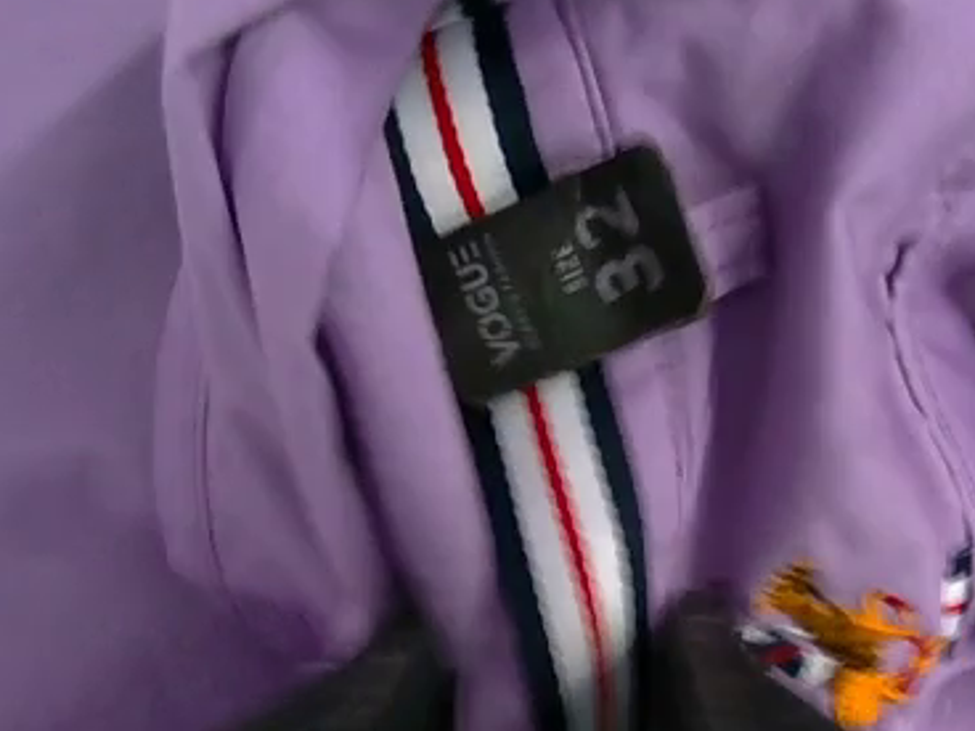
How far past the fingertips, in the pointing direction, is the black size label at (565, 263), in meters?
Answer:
about 0.022 m
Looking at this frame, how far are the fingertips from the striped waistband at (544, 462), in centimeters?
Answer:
about 2.7 cm
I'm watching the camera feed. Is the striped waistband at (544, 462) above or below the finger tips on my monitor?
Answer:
above
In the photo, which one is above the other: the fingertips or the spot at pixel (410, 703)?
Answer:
the fingertips
